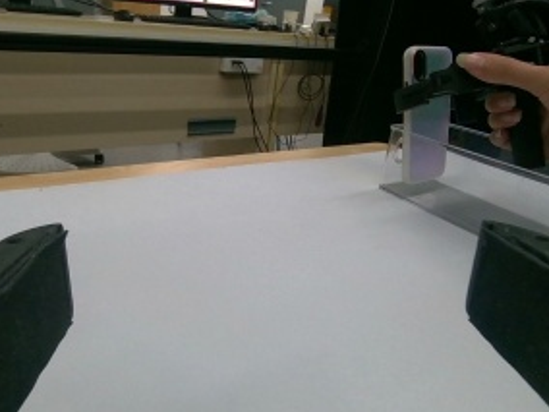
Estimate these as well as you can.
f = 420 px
Operator: farther from camera: pixel (499, 300) or pixel (109, 368)?
Robot: pixel (109, 368)
Operator: What's the distance from my viewpoint to the case located at (426, 117)?
Robot: 0.484 m
Operator: How far is pixel (26, 151) from me, looking through this camera?
Robot: 1.307 m
